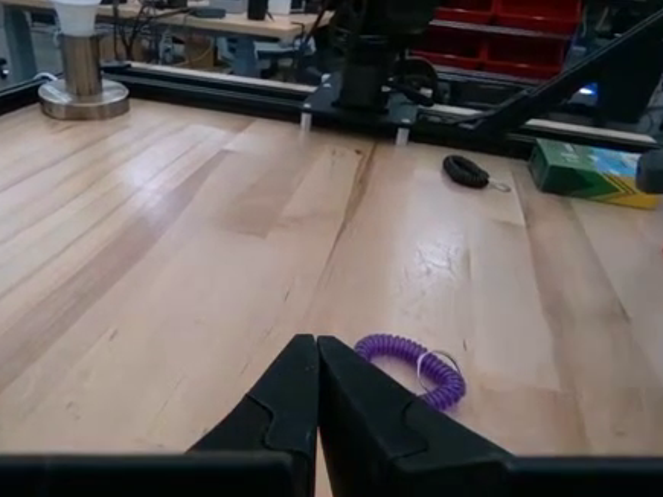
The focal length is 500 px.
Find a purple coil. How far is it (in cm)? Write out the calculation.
Position in the image: (381, 345)
Edges: (370, 335), (459, 399)
Size in pixels = sqrt((459 - 370)^2 + (399 - 335)^2) = 110 px
Real size: about 5.4 cm
Distance from the camera = focal length * real size / size in pixels = 500 * 5.4 / 110 = 24.5 cm
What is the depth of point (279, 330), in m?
0.264
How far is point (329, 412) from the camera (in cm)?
8.6
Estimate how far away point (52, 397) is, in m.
0.217
